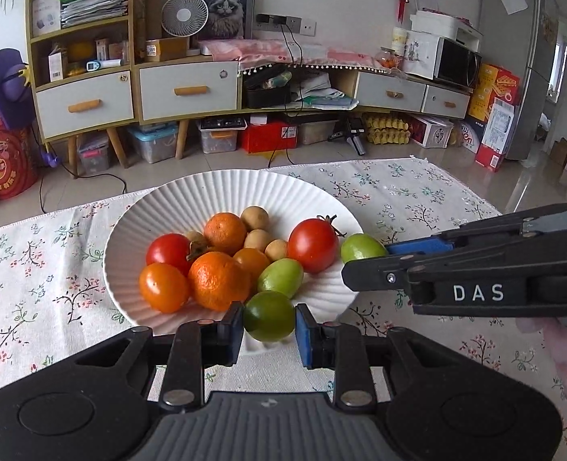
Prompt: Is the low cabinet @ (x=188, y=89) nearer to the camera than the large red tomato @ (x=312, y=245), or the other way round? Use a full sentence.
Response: In the depth comparison of the large red tomato @ (x=312, y=245) and the low cabinet @ (x=188, y=89), the closer one is the large red tomato.

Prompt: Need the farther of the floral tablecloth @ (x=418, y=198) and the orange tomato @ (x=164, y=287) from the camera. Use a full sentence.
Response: Between the floral tablecloth @ (x=418, y=198) and the orange tomato @ (x=164, y=287), the object deeper in the scene is the floral tablecloth.

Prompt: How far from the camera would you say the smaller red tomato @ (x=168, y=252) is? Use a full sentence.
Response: Relative to the camera, the smaller red tomato @ (x=168, y=252) sits at a depth of 20.2cm.

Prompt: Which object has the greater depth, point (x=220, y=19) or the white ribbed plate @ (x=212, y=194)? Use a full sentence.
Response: Checking point (x=220, y=19) against the white ribbed plate @ (x=212, y=194), the farther from the camera turns out to be point (x=220, y=19).

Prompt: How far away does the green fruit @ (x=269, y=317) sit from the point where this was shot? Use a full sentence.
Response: From where the picture was taken, the green fruit @ (x=269, y=317) is about 14.6cm away.

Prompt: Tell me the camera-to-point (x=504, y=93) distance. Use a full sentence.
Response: Point (x=504, y=93) is at a depth of 137.6cm.

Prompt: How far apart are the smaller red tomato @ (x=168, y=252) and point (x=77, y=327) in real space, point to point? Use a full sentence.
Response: Measured in 3D, the distance from the smaller red tomato @ (x=168, y=252) to point (x=77, y=327) is 10.3cm.

